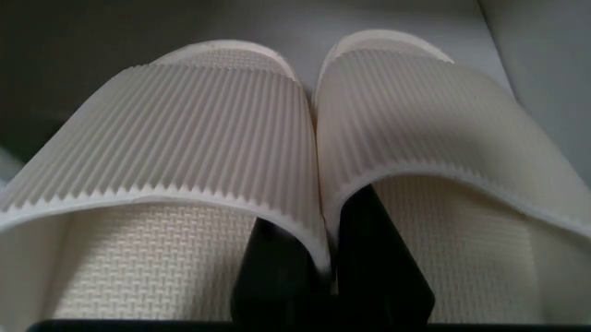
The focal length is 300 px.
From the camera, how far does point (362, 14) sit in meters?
0.24

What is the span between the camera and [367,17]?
23.5 cm

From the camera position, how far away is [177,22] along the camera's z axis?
23.0 centimetres

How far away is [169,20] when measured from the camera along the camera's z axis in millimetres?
228
